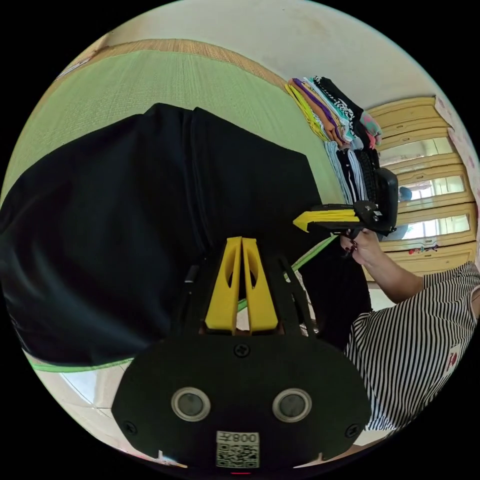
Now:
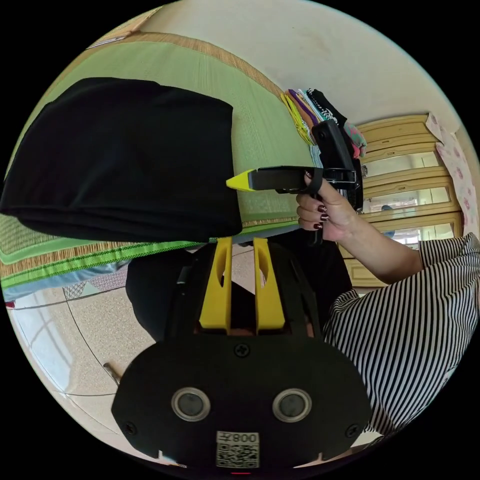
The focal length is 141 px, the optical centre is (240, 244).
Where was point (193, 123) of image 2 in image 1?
[188, 172]
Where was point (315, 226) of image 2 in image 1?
moved
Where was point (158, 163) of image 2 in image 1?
[160, 257]
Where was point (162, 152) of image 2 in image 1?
[161, 238]
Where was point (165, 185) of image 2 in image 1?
[177, 282]
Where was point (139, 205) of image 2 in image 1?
[159, 316]
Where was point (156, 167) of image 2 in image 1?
[160, 262]
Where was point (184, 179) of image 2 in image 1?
[196, 264]
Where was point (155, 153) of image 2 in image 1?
[153, 243]
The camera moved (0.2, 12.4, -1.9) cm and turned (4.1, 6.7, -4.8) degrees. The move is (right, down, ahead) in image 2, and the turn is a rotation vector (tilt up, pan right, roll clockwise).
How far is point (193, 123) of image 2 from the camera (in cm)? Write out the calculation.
Same point in image 1: (188, 172)
Lens distortion: too large to triangulate
Depth ≈ 18.8 cm
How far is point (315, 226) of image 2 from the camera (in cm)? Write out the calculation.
Same point in image 1: it moved, so can't triangulate
Depth ≈ 18.5 cm
